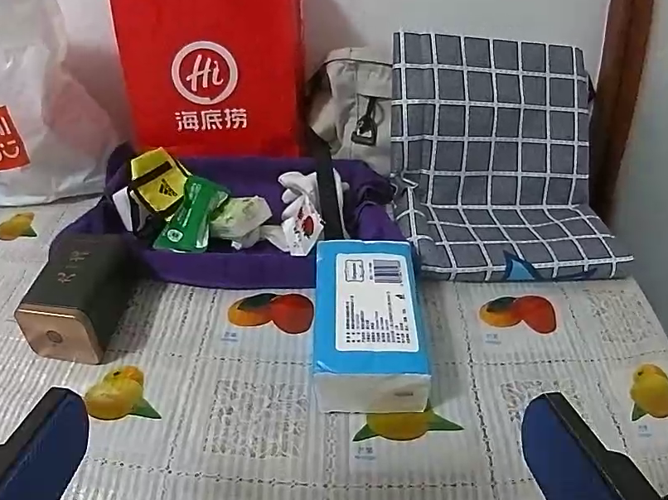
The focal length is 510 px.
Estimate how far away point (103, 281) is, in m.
0.448
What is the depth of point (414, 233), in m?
0.535
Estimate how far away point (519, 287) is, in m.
0.512
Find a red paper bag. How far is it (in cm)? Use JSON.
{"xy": [210, 48], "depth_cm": 58.7}
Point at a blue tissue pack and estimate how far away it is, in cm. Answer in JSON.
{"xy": [371, 358], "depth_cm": 37.3}
